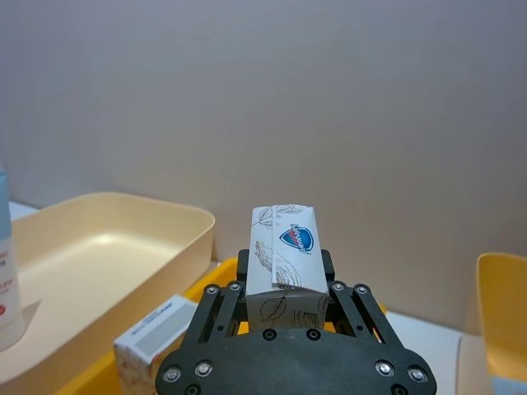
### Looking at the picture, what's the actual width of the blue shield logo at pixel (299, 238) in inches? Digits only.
0.6

